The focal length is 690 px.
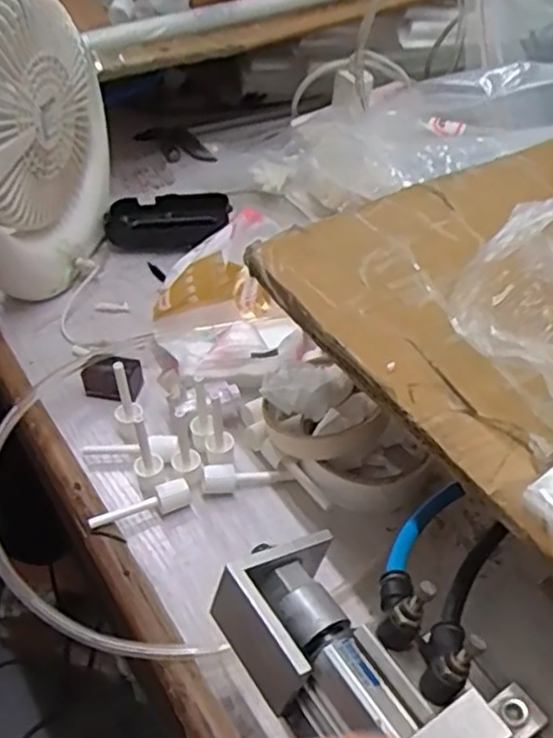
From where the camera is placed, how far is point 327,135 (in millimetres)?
649

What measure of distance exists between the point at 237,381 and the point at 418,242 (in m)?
0.174

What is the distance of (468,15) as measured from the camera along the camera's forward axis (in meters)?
0.739

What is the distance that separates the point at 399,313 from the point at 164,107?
0.569m

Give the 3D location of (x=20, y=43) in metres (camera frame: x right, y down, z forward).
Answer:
(-0.177, -0.222, 0.498)

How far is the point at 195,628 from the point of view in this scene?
0.376m

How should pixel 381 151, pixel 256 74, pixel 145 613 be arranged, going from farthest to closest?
pixel 256 74
pixel 381 151
pixel 145 613

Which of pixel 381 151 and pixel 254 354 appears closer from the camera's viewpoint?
pixel 254 354

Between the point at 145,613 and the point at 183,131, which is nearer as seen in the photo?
the point at 145,613

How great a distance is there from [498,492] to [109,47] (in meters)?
0.552

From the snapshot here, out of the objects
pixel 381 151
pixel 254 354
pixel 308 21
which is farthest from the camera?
pixel 308 21

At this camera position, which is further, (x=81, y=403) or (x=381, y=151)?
(x=381, y=151)

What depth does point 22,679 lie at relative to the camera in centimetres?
104.3

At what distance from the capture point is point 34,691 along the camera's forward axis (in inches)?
40.60

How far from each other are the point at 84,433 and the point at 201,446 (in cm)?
9.6

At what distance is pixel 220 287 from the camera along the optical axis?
522 millimetres

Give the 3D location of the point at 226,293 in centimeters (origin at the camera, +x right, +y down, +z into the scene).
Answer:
(-3.8, -5.5, 52.5)

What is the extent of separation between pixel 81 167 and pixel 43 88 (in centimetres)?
9.5

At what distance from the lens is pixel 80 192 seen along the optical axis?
0.618m

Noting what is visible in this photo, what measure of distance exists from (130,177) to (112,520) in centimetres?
42.7

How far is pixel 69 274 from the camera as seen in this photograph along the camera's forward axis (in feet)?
1.924

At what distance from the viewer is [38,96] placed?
51.6 cm

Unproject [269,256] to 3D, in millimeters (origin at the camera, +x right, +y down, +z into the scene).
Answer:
(-4, -61, 392)
